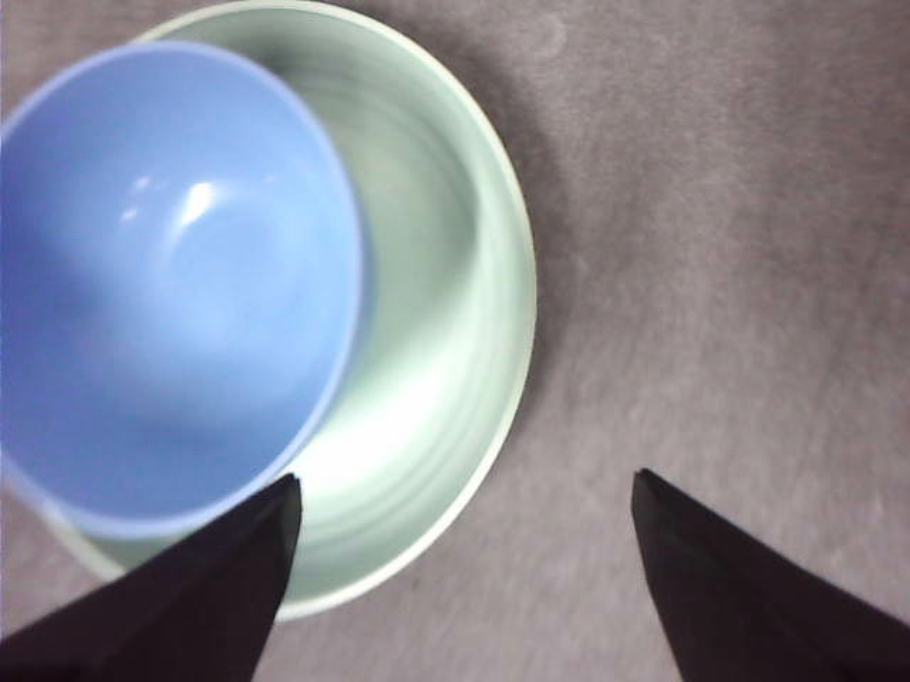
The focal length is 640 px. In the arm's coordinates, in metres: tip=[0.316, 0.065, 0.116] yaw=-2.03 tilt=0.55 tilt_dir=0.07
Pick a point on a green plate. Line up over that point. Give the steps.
Green plate: pixel (408, 441)
Spot straight below the gripper: (549, 456)
Offset right in the picture ≈ -0.049 m
Offset up in the picture ≈ 0.004 m
Picture right, in the arm's axes = (cos(yaw), sin(yaw)) = (cos(-2.03), sin(-2.03)) = (-0.443, -0.896)
Picture up, in the arm's axes = (-sin(yaw), cos(yaw)) = (0.896, -0.443)
Move = offset right × picture right + offset up × picture up = -0.049 × (-0.443, -0.896) + 0.004 × (0.896, -0.443) = (0.025, 0.042) m
New position = tip + move = (0.316, 0.065) + (0.025, 0.042) = (0.341, 0.107) m
Distance to move = √(0.025² + 0.042²) = 0.049 m
Already lined up (within 0.02 m)? 0.049 ≥ 0.02, so no
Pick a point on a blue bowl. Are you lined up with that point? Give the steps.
Blue bowl: pixel (185, 249)
Spot straight below the gripper: (549, 456)
Offset right in the picture ≈ -0.136 m
Offset up in the picture ≈ 0.073 m
Picture right, in the arm's axes = (cos(yaw), sin(yaw)) = (cos(-2.03), sin(-2.03)) = (-0.443, -0.896)
Picture up, in the arm's axes = (-sin(yaw), cos(yaw)) = (0.896, -0.443)
Move = offset right × picture right + offset up × picture up = -0.136 × (-0.443, -0.896) + 0.073 × (0.896, -0.443) = (0.126, 0.090) m
New position = tip + move = (0.316, 0.065) + (0.126, 0.090) = (0.442, 0.155) m
Distance to move = √(0.126² + 0.090²) = 0.155 m
Lined up (within 0.02 m)? 0.155 ≥ 0.02, so no
